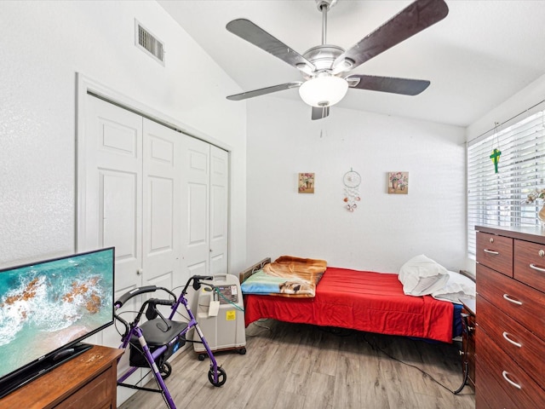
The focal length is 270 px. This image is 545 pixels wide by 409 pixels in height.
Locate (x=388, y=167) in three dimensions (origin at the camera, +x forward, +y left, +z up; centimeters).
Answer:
(346, -150, 48)

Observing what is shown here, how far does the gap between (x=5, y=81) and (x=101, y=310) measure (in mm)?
1178

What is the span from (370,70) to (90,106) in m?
2.14

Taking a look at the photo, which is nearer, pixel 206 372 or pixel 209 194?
pixel 206 372

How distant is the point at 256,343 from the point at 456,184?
2956 millimetres

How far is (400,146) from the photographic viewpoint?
3422 millimetres

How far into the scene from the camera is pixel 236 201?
359 centimetres

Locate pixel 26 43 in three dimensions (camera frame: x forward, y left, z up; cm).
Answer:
(127, 117, 76)

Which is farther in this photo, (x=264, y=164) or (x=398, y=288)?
(x=264, y=164)

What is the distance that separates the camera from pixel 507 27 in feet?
4.84

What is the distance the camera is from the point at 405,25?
1.16 meters

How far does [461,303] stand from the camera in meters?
2.32

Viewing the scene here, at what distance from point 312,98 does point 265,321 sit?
265 centimetres

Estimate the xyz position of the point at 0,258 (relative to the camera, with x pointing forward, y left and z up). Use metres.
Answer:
(1.18, 1.20, -0.24)

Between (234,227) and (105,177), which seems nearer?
(105,177)

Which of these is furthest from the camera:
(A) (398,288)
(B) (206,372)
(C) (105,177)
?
(A) (398,288)

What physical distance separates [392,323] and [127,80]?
289cm

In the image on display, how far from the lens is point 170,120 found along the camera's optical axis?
225 centimetres

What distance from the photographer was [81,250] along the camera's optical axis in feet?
5.03

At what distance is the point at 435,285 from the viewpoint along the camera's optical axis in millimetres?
2502

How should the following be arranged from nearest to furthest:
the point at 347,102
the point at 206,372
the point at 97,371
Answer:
1. the point at 97,371
2. the point at 206,372
3. the point at 347,102

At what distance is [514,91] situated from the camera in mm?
2145

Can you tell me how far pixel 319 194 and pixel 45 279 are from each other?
3026mm
